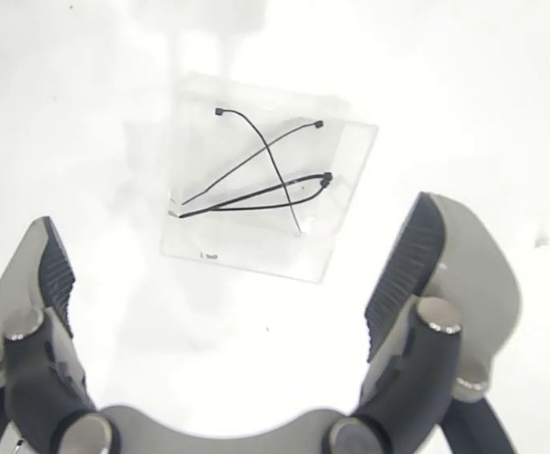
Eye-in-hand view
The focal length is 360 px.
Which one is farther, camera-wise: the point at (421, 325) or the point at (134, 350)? the point at (134, 350)
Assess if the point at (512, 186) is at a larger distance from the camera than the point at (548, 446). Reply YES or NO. NO
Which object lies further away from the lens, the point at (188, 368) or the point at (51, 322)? the point at (188, 368)
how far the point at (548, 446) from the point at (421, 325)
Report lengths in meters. around 0.373 m
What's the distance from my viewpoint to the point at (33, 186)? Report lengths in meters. around 0.209 m
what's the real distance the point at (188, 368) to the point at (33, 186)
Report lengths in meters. around 0.190 m
